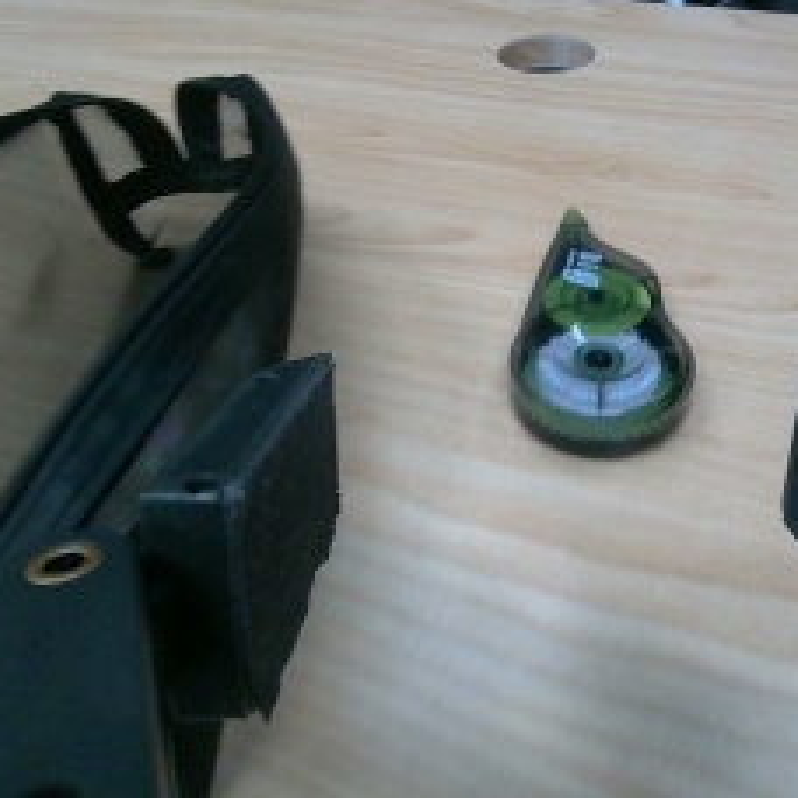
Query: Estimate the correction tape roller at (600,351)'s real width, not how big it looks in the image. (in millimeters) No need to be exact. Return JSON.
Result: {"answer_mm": 50}
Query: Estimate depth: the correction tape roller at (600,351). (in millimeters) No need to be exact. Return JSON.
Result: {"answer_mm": 204}
